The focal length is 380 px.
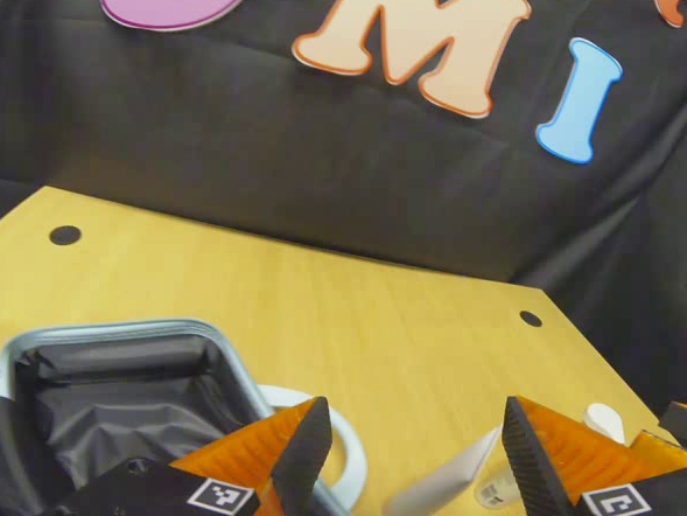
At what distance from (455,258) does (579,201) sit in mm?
299

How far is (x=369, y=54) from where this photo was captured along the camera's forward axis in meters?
0.453

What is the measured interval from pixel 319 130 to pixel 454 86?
0.218m

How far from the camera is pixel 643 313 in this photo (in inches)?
24.02

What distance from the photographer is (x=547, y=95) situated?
51.7 cm

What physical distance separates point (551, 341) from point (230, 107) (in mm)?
704

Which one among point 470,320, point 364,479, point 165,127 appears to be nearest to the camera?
point 364,479

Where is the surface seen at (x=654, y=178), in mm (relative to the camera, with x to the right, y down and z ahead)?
(666, -203, 585)

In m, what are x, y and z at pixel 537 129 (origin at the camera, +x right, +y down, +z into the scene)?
(0.328, -0.261, 0.552)

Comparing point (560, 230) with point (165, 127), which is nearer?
point (165, 127)

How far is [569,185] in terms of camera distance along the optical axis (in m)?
0.623

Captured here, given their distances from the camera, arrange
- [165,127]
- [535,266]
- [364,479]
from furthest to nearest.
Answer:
[535,266] → [165,127] → [364,479]

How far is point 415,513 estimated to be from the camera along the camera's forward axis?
224 mm

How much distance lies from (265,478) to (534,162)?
2.227 ft

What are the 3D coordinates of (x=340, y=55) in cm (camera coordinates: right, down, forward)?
(-2.0, -31.7, 45.1)

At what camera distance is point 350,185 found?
585mm

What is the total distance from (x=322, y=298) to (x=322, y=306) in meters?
0.020

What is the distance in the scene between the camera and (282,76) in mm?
464

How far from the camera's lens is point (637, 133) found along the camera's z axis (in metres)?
0.561

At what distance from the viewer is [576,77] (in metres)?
0.500

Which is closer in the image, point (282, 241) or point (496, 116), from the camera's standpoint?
point (496, 116)

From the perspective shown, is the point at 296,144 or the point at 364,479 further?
the point at 296,144

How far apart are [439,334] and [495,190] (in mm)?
307
